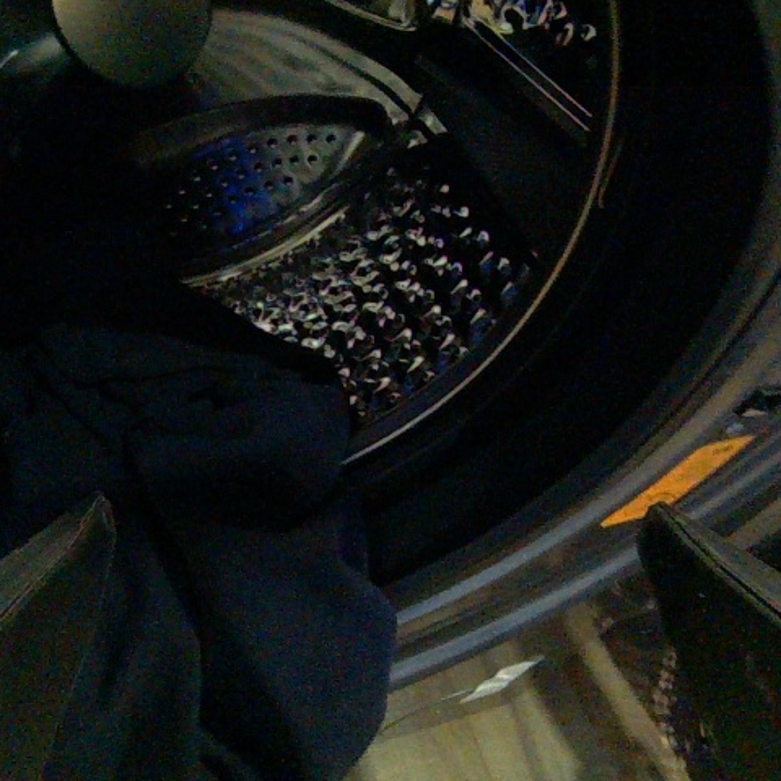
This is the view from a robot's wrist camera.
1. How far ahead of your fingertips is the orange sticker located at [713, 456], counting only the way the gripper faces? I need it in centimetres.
13.7
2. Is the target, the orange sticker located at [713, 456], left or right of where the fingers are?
right
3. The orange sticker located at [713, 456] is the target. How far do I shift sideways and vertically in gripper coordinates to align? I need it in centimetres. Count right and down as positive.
[15.5, 8.5]
